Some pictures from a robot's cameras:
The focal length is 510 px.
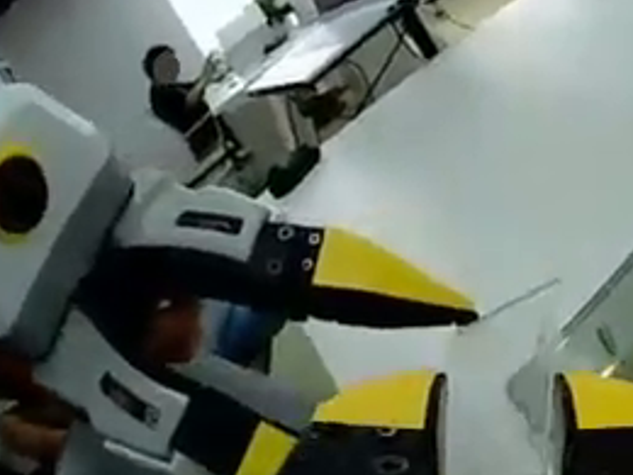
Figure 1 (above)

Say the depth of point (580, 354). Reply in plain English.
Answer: Point (580, 354) sits about 226 mm away.
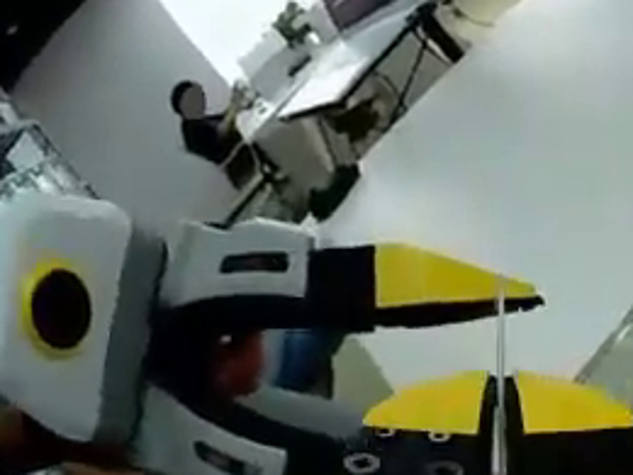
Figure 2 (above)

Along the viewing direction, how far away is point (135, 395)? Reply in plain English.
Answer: Maybe 165 mm.
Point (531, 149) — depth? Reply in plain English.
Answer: Somewhere near 461 mm.
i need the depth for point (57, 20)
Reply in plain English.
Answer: It's roughly 4337 mm from the lens.
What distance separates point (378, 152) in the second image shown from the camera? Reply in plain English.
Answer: It's about 795 mm away.
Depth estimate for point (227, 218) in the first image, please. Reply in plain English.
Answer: 173 mm, roughly.
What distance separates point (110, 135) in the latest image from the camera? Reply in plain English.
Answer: Roughly 4700 mm from the viewpoint.
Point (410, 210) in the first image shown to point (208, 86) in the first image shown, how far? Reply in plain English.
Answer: About 3355 mm.
